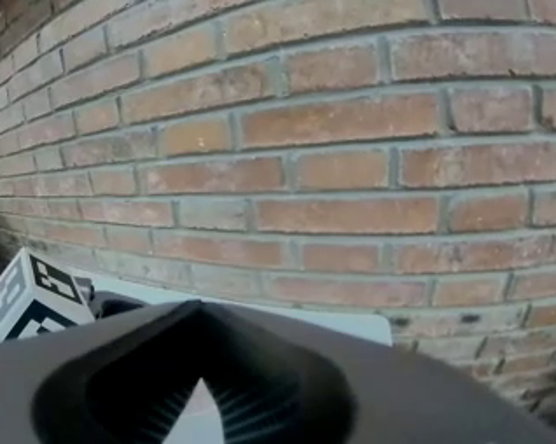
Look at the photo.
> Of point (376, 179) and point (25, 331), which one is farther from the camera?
I'd go with point (376, 179).
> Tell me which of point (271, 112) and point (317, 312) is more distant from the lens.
Probably point (317, 312).
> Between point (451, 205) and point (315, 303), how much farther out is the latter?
4.0 inches, approximately.
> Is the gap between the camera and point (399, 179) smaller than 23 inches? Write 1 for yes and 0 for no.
1
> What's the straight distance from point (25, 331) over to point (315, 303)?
Roughly 13.8 inches.
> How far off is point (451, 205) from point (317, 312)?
My estimate is 9.1 inches.
